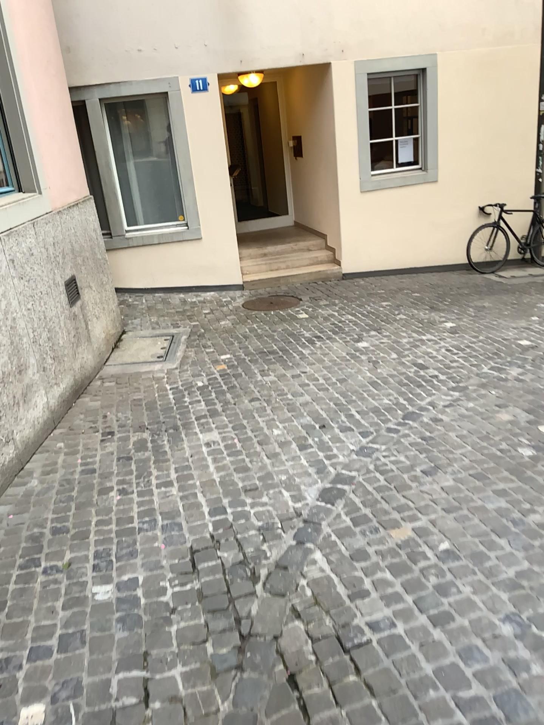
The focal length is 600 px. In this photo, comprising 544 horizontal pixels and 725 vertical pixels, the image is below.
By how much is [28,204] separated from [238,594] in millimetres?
3401

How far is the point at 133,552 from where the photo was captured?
8.69ft

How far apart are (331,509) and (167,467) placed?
102cm

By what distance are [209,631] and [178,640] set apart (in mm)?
113

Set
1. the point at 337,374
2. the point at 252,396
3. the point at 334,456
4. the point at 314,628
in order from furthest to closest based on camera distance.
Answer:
the point at 337,374
the point at 252,396
the point at 334,456
the point at 314,628

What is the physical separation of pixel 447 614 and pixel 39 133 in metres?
4.61

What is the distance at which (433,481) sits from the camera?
3.03 metres

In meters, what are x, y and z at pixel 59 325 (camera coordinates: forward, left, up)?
(4.54, 1.59, 0.22)

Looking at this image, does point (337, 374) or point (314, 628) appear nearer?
point (314, 628)

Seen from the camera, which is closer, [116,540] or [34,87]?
[116,540]

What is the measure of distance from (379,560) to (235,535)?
666 mm

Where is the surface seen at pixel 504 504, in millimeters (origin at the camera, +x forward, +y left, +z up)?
(2752, -1065, -682)

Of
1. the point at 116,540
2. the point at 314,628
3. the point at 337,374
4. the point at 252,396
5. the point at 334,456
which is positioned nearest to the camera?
the point at 314,628

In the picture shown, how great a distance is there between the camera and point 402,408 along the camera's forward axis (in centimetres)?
399

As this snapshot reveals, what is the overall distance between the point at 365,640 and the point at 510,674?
0.45m

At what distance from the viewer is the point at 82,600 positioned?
236 cm

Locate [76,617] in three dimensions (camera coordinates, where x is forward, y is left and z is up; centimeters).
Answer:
(227, 73, -99)

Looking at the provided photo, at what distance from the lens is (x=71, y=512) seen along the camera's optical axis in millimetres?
2992

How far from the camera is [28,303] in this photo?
3.97 m

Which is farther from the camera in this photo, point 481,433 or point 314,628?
point 481,433

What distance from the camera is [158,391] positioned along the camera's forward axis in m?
4.55

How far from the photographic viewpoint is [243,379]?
461 centimetres

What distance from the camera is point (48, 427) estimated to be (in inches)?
157
